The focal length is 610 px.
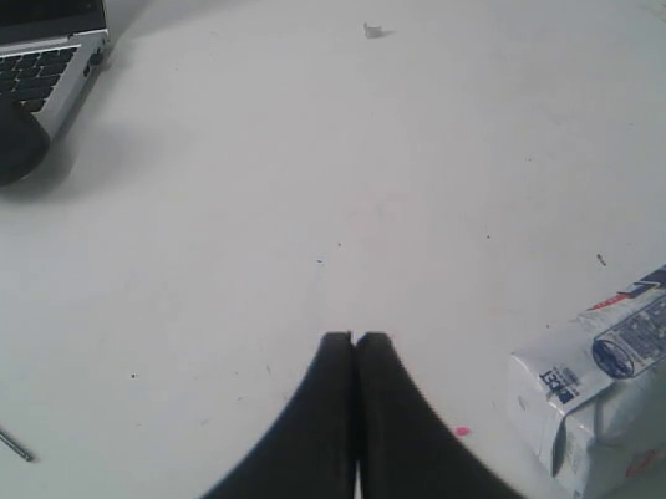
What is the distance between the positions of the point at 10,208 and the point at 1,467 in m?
0.195

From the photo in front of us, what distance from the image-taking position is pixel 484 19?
0.507 metres

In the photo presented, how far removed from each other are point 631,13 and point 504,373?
358 mm

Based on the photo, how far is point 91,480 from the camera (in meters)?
0.257

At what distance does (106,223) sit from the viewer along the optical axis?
38.0 cm

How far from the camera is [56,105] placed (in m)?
0.460

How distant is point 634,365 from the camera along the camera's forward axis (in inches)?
7.65

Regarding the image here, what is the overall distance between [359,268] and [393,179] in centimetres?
7.5

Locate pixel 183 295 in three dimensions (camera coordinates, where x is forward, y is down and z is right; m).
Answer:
(0.324, 0.024, -0.078)

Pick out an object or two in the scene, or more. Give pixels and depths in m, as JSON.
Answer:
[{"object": "laptop", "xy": [18, 30], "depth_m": 0.550}, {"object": "carton", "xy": [647, 373], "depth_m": 0.192}]

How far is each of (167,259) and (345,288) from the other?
106 millimetres

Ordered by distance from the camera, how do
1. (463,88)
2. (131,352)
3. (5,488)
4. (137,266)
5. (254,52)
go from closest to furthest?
(5,488) → (131,352) → (137,266) → (463,88) → (254,52)

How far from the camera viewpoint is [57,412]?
284 millimetres

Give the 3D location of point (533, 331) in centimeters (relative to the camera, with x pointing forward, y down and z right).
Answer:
(27.1, 3.6, 8.8)

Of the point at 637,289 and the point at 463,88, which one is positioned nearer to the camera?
the point at 637,289

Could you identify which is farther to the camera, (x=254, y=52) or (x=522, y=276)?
(x=254, y=52)

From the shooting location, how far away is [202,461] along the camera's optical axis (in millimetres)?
255

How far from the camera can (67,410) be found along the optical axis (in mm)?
284
